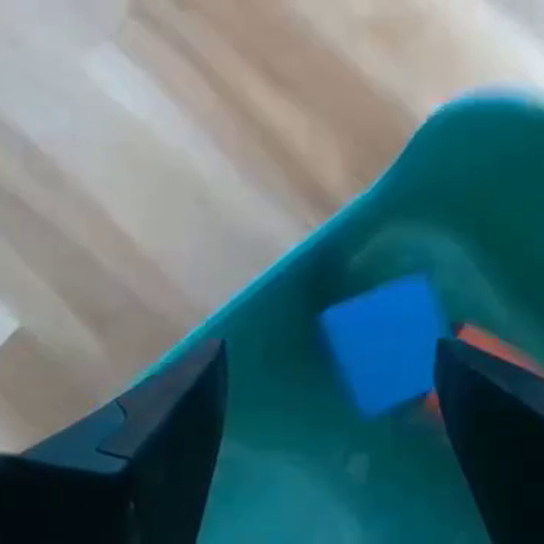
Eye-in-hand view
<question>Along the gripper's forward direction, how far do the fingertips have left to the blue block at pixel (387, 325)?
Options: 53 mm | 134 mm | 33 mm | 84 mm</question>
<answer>33 mm</answer>
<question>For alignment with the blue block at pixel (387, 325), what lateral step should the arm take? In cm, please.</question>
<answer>1.8 cm to the right</answer>
